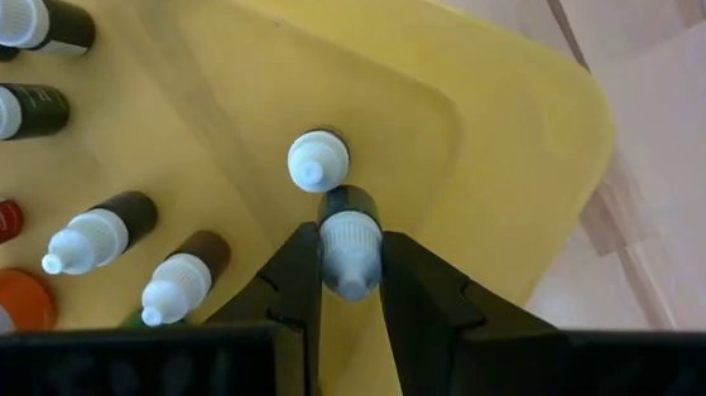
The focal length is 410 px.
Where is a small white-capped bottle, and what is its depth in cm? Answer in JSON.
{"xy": [24, 18], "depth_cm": 11.6}
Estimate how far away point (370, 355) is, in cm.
16.5
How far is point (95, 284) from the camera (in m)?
0.17
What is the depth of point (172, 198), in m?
0.16
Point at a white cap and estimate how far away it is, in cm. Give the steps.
Location: (318, 150)
Edge pixels: (318, 131), (318, 192)
Size in pixels = 192 − 131 = 61 px
Real size ≈ 1.9 cm
Depth = focal length × real size / size in pixels = 410 × 1.9 / 61 = 12.8 cm
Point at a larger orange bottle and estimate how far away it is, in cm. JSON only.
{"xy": [1, 305], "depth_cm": 14.6}
